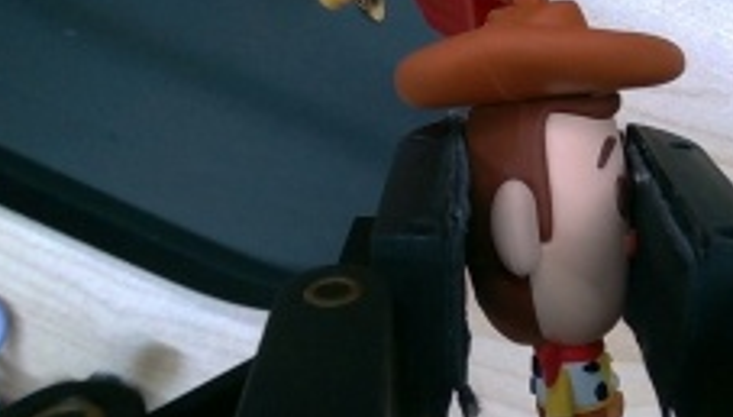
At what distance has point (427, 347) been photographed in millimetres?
82

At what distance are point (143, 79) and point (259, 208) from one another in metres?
0.06

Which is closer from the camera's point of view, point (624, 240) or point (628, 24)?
point (624, 240)

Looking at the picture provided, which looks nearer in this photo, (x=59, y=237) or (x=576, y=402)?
(x=576, y=402)

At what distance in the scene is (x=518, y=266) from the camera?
9.3 centimetres

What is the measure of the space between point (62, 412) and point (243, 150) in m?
0.20

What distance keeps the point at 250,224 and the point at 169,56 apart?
0.222 feet

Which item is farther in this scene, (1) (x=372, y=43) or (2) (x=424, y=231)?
(1) (x=372, y=43)

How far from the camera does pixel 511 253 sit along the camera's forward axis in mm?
93

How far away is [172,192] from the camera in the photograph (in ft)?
0.89

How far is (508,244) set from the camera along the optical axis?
93mm

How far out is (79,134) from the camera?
0.895 feet

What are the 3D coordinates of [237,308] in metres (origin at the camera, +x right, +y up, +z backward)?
(-0.046, -0.036, -0.272)

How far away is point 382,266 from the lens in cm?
8.0

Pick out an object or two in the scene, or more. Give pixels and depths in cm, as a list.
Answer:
- cowboy figure keychain [547, 240]: 9.2 cm
- black oval tray [30, 14]: 27.1 cm

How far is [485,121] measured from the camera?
0.320ft

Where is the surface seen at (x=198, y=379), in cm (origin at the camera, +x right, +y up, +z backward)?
(-6.0, -6.2, -27.6)

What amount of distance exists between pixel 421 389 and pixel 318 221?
18.2 cm
